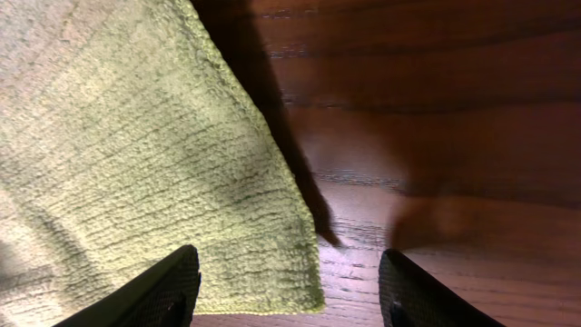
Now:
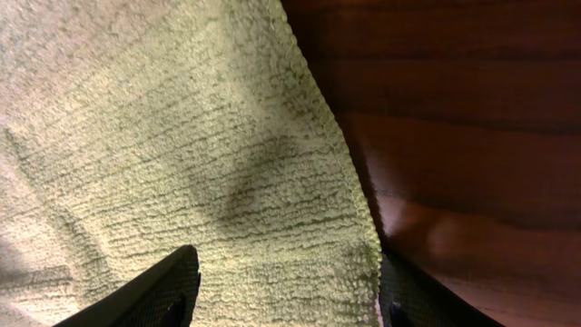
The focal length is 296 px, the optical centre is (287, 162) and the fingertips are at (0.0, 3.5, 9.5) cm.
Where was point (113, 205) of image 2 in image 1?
[85, 201]
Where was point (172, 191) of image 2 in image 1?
[135, 181]
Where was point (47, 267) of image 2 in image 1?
[31, 268]
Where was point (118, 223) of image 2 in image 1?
[92, 218]
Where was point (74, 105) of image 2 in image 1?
[41, 110]
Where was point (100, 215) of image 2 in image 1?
[75, 212]
